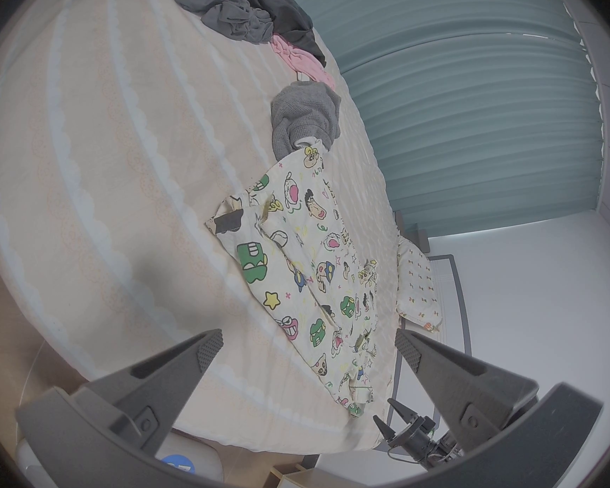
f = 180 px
What depth does the camera see the surface at (x=431, y=141) at? Use inches. Digits only.
=> 45.2
Between the surface at (x=333, y=303) and the surface at (x=162, y=185), which is nearer the lens?
=> surface at (x=162, y=185)
how much further is the surface at (x=452, y=179) than the surface at (x=263, y=382) from the cam
Use inches. Digits only.
=> 41.8
What distance is the surface at (x=221, y=157) from the camera at? Use inches. Digits only.
=> 7.9
Estimate the distance between the camera and the surface at (x=376, y=265). Use inches. Digits only.
=> 21.9
